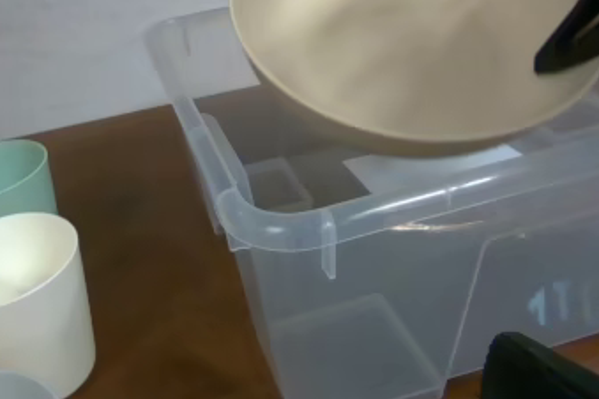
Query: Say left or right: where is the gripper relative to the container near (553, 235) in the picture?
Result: left
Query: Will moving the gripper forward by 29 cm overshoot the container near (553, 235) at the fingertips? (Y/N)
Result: Y
